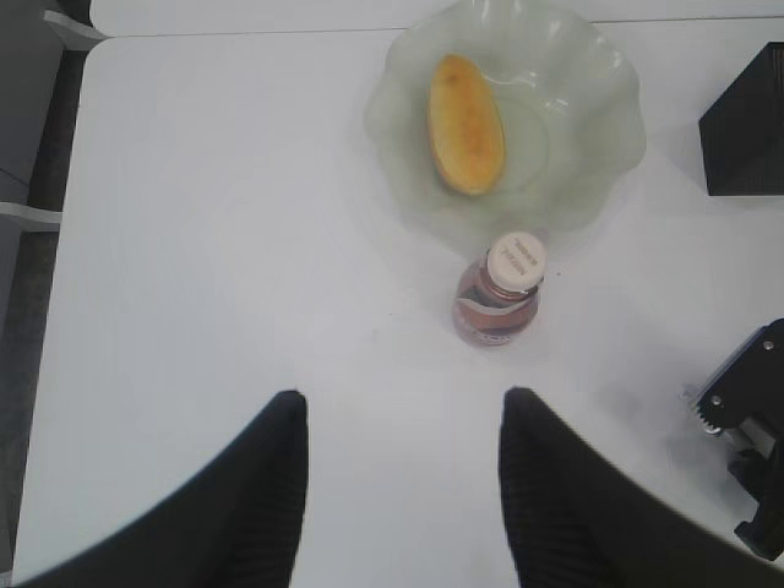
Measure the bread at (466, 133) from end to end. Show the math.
Actual size ≈ 11.5 cm
Edges: (457, 55), (473, 194)
Apparent size = √((473 − 457)² + (194 − 55)²) = 140 px
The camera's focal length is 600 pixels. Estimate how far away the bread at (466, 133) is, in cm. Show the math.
Depth = focal length × actual size / apparent size = 600 × 11.5 / 140 = 49.3 cm
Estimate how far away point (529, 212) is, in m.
0.502
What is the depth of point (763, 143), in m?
0.429
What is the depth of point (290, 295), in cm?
50.3
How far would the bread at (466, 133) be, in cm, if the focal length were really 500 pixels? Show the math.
Depth = focal length × actual size / apparent size = 500 × 11.5 / 140 = 41.1 cm
